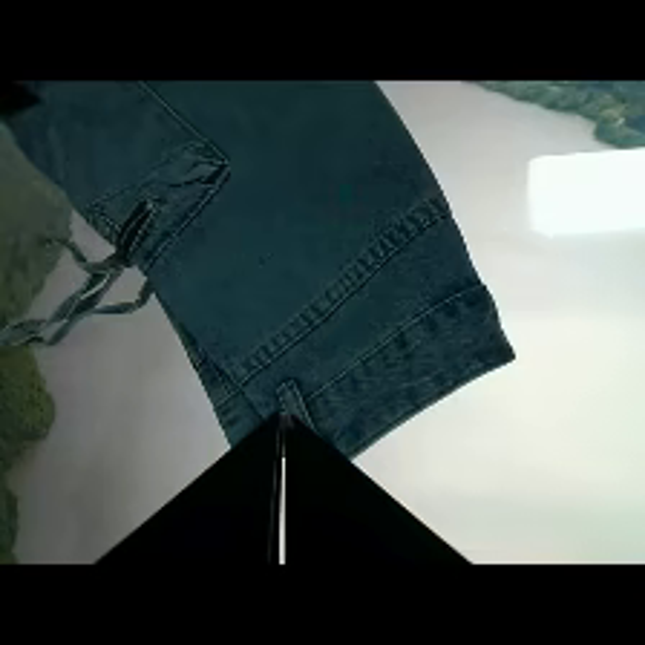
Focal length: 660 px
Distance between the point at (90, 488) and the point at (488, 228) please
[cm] 31.8
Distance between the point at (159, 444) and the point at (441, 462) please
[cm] 18.6
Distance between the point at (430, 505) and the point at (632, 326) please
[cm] 15.4
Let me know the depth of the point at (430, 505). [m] 0.397
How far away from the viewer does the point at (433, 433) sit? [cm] 40.4
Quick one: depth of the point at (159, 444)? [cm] 44.8
